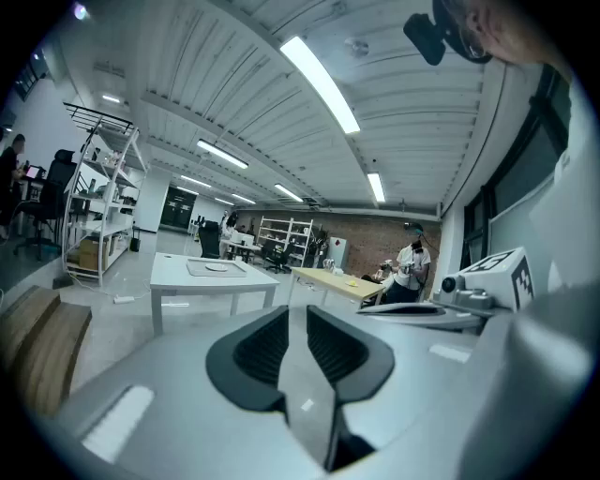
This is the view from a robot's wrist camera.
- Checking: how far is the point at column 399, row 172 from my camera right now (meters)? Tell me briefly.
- The depth is 1.72 m.
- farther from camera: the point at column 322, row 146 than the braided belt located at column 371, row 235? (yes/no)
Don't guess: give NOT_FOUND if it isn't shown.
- NOT_FOUND
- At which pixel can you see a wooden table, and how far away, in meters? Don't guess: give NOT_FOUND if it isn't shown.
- column 322, row 277, 1.25 m
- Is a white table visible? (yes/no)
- Yes.
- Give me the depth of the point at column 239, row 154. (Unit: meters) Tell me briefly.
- Close to 2.26 m.
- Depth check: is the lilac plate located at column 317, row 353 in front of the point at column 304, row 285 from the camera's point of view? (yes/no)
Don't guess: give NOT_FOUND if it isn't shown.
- NOT_FOUND
